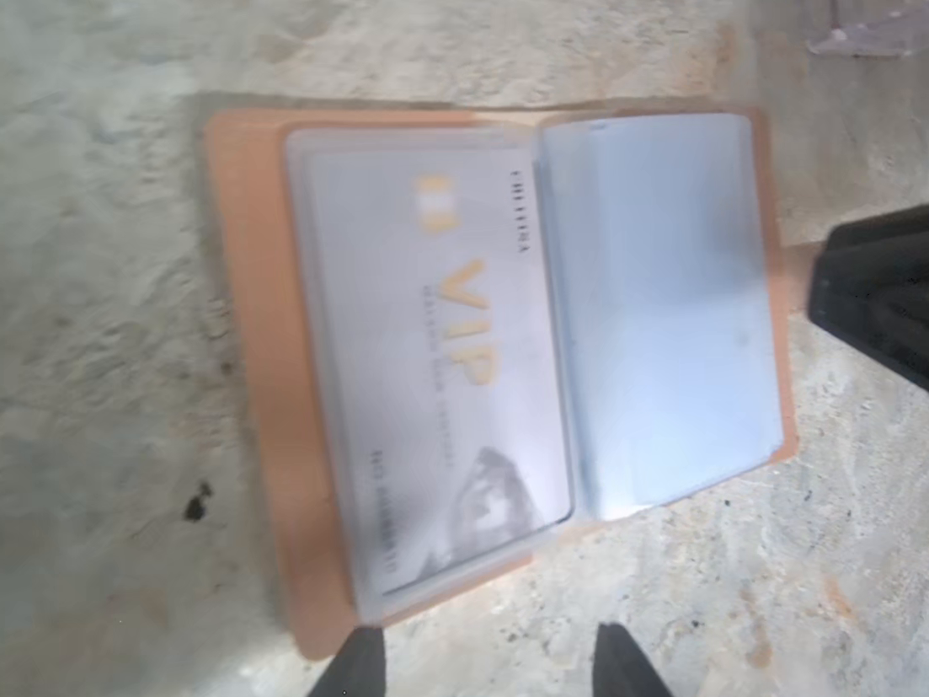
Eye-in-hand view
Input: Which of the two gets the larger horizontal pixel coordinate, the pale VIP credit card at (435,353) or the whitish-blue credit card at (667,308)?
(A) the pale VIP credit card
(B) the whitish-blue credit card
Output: (B)
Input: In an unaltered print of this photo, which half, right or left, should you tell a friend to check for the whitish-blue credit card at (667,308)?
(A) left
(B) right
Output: (B)
